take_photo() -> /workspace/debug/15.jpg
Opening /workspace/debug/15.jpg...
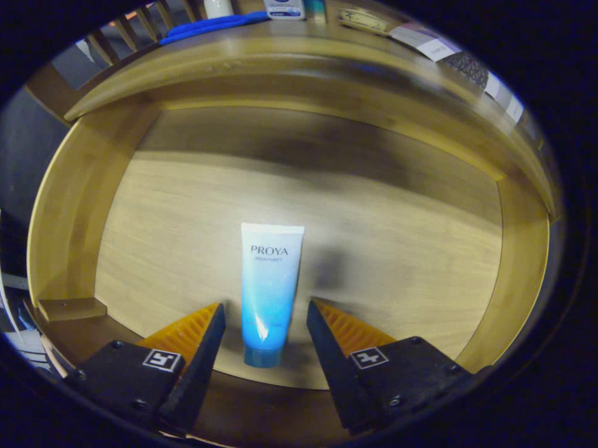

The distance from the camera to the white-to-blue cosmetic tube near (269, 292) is 13.7 cm.
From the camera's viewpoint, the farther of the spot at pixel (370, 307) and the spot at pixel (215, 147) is the spot at pixel (215, 147).
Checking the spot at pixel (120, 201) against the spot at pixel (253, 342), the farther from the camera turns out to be the spot at pixel (120, 201).
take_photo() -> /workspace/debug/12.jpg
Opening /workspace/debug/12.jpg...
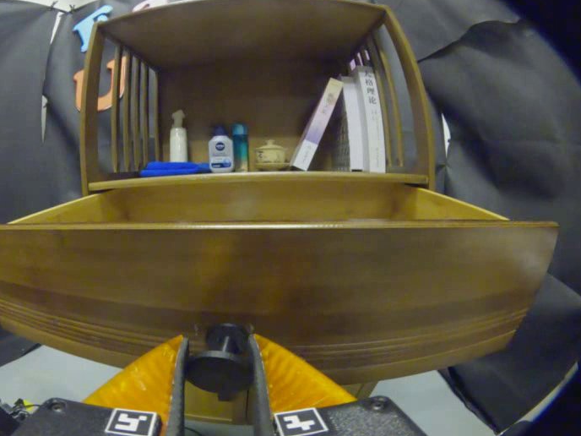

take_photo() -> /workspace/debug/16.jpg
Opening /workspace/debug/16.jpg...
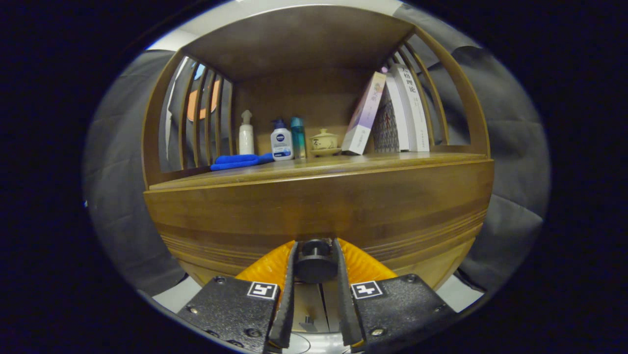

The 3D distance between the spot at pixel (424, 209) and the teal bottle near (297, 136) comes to 38.2 cm.
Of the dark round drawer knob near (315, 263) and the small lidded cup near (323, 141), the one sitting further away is the small lidded cup.
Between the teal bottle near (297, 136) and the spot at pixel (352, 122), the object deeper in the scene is the teal bottle near (297, 136).
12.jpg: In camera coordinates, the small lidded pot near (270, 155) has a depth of 60.3 cm.
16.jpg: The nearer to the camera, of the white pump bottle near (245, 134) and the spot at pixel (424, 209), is the spot at pixel (424, 209).
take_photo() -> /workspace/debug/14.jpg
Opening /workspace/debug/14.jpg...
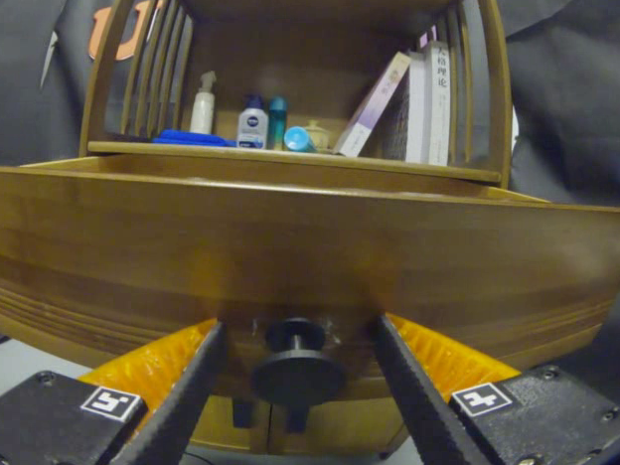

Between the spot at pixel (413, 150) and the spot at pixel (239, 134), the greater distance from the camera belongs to the spot at pixel (239, 134).
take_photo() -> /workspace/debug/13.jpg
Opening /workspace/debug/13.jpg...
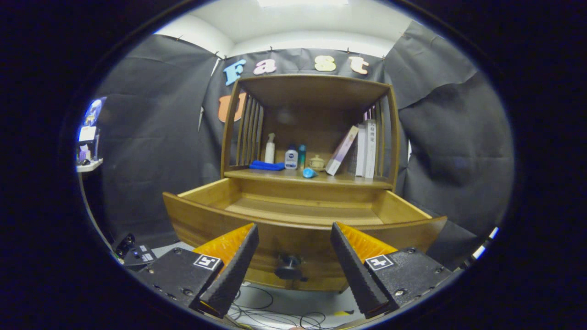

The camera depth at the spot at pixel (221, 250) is 8.4 cm.
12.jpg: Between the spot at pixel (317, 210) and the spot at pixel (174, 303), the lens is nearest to the spot at pixel (174, 303).
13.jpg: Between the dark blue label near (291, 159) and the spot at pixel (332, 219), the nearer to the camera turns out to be the spot at pixel (332, 219).
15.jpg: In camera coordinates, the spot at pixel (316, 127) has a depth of 18.5 cm.
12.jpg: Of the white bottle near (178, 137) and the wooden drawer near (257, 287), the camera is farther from the white bottle.
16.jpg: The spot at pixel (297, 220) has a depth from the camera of 13.1 cm.
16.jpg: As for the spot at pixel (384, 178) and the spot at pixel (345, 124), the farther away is the spot at pixel (345, 124).
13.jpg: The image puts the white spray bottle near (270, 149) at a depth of 69.6 cm.
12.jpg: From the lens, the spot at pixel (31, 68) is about 57.4 cm away.
